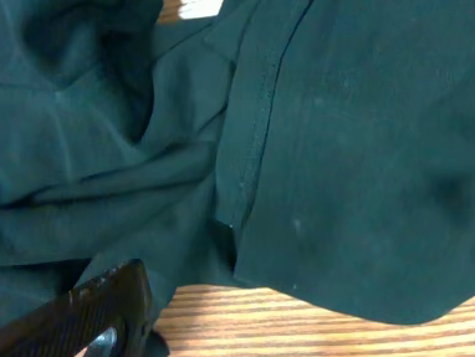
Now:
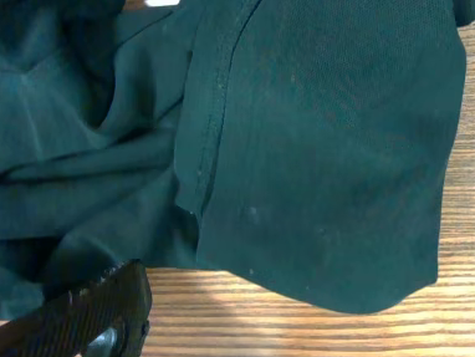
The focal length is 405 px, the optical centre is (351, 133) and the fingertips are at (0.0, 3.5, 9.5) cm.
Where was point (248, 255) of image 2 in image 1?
[289, 268]
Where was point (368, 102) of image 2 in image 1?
[423, 104]
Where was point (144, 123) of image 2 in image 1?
[183, 137]
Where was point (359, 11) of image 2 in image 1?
[417, 13]
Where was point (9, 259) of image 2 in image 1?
[35, 285]
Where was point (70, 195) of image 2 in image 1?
[102, 215]
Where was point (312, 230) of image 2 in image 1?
[360, 239]
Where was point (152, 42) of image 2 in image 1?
[192, 54]
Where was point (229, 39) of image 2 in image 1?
[277, 46]
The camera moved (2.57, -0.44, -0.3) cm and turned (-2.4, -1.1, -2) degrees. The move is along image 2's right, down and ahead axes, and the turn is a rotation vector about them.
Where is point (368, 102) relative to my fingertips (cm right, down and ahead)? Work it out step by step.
Match in image 1: (423, 104)
Lens distortion: small
Corrected for the turn = (423, 104) rotated by (2.4, 1.1, 2) degrees = (433, 89)
Shift in x = 433 − 368 = 65 px
Pixels from centre = 433 − 351 = 82 px
Depth = (focal length × move right − pixels from centre × move ahead) ÷ shift = (405 × 2.57 − 82 × (-0.3)) ÷ 65 = (1040.85 − (-24.6)) ÷ 65 = 1065.45 ÷ 65 = 16.4 cm
Right of the camera = (x − centre x) × depth ÷ focal length = (368 − 351) × 16.4 ÷ 405 = 0.7 cm
Down from the camera = (y − centre y) × depth ÷ focal length = (102 − 133) × 16.4 ÷ 405 = -1.3 cm
From the fingertips = (right, down, depth) − fingertips = (0.7, -1.3, 16.4) − (0.0, 3.5, 9.5) = (0.7, -4.8, 6.9) cm
Between the fingers? no
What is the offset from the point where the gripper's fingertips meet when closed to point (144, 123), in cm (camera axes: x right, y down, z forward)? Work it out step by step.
Match in image 1: (183, 137)
Lens distortion: small
Corrected for the turn = (183, 137) rotated by (2.4, 1.1, 2) degrees = (192, 114)
Shift in x = 192 − 144 = 48 px
Pixels from centre = 192 − 351 = -159 px
Depth = (focal length × move right − pixels from centre × move ahead) ÷ shift = (405 × 2.57 − (-159) × (-0.3)) ÷ 48 = (1040.85 − 47.7) ÷ 48 = 993.15 ÷ 48 = 20.7 cm
Right of the camera = (x − centre x) × depth ÷ focal length = (144 − 351) × 20.7 ÷ 405 = -10.6 cm
Down from the camera = (y − centre y) × depth ÷ focal length = (123 − 133) × 20.7 ÷ 405 = -0.5 cm
From the fingertips = (right, down, depth) − fingertips = (-10.6, -0.5, 20.7) − (0.0, 3.5, 9.5) = (-10.6, -4.0, 11.2) cm
Between the fingers? no
